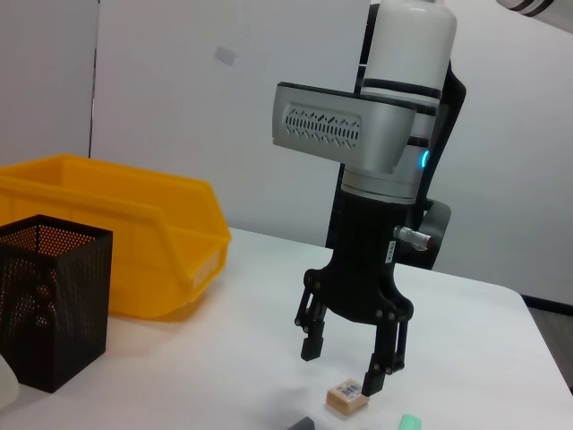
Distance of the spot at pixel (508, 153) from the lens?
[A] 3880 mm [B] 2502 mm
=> B
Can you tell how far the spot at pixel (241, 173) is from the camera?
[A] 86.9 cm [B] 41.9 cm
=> A
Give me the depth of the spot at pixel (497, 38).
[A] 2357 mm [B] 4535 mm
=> A
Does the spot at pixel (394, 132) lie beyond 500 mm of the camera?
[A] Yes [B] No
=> B
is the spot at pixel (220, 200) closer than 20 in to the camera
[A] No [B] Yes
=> A
